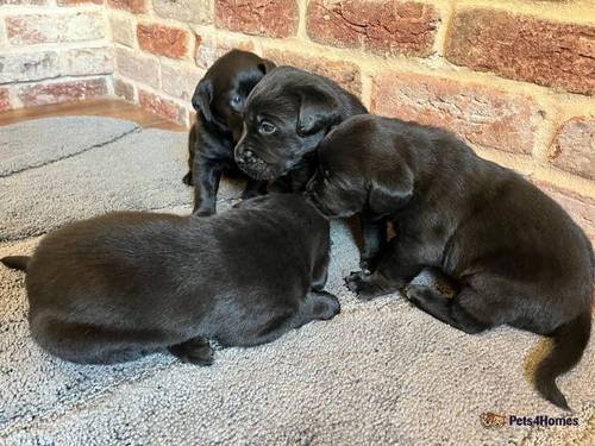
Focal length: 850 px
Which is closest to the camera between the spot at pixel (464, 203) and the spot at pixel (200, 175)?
The spot at pixel (464, 203) is in front.

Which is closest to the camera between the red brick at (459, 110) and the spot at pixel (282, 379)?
The spot at pixel (282, 379) is in front.

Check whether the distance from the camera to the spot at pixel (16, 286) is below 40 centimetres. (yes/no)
No

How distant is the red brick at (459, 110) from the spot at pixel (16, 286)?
About 54 centimetres, straight-line.

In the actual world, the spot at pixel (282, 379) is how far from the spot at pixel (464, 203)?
That's roughly 27 centimetres.

